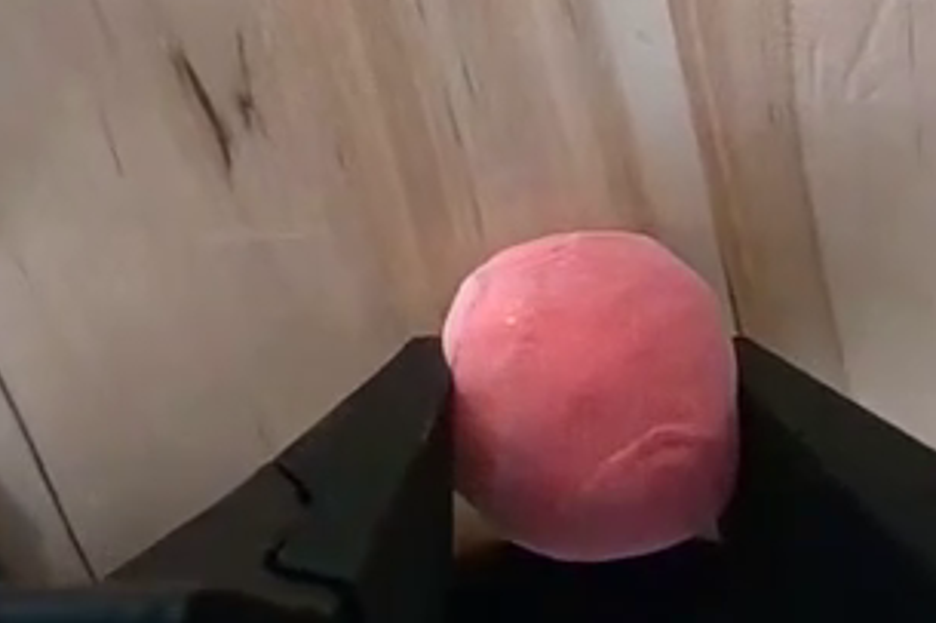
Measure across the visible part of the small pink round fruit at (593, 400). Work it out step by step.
Real size ≈ 3.3 cm
Edge pixels: (576, 231), (610, 561)
Apparent size = √((610 - 576)² + (561 - 231)²) = 332 px
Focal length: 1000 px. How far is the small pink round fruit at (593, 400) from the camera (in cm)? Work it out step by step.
Distance = focal length × real size / apparent size = 1000 × 3.3 / 332 = 9.9 cm
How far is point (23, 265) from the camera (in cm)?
10.7
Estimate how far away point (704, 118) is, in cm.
11.3
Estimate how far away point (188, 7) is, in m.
0.10
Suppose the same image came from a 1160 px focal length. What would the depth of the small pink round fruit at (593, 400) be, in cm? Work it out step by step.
Distance = focal length × real size / apparent size = 1160 × 3.3 / 332 = 11.5 cm
